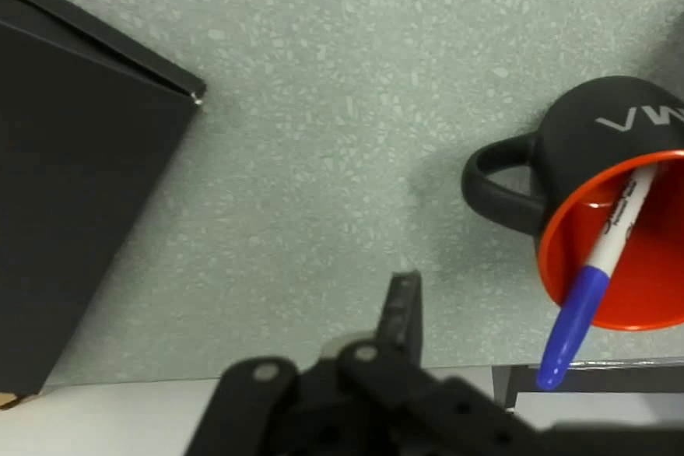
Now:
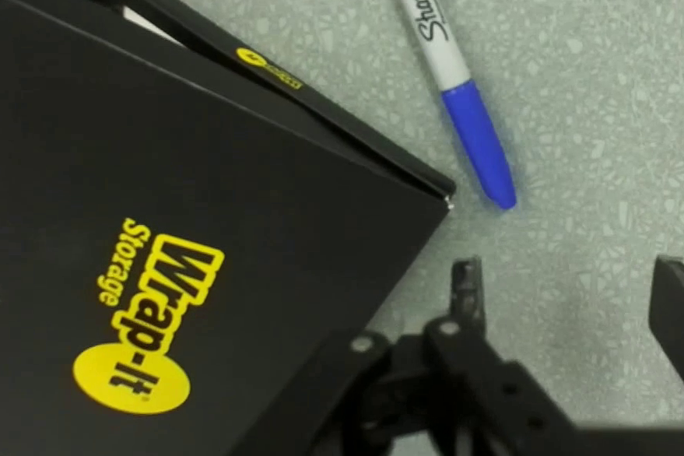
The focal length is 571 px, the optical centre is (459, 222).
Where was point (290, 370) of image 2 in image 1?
[71, 257]
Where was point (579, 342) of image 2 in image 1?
[333, 215]
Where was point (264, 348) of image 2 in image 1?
[39, 238]
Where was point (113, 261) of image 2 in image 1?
out of view
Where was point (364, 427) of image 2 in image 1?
on the gripper
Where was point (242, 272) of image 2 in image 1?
out of view
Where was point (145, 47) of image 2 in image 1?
out of view
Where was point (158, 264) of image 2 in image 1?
out of view
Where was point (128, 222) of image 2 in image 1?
out of view
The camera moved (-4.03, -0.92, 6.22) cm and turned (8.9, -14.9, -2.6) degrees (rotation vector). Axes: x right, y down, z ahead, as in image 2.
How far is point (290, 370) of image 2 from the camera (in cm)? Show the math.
Match in image 1: (71, 257)
Lens distortion: small
Without the rotation = (71, 257) rotated by (-8.9, 14.9, 2.6) degrees = (252, 325)
Disparity in y = 325 - 370 = -45 px
Pixels from centre = 325 - 222 = 103 px
Depth = (focal length * move down - pixels from centre * move ahead) / disparity = (571 * (-0.92) - 103 * 6.22) / (-45) = (-525.32 - 640.66) / (-45) = -1165.98 / (-45) = 25.9 cm
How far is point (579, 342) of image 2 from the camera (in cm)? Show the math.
Match in image 1: (333, 215)
Lens distortion: small
Without the rotation = (333, 215) rotated by (-8.9, 14.9, 2.6) degrees = (482, 302)
Disparity in x = 482 - 579 = -97 px
Pixels from centre = 482 - 459 = 23 px
Depth = (focal length * move right - pixels from centre * move ahead) / disparity = (571 * (-4.03) - 23 * 6.22) / (-97) = (-2301.13 - 143.06) / (-97) = -2444.19 / (-97) = 25.2 cm
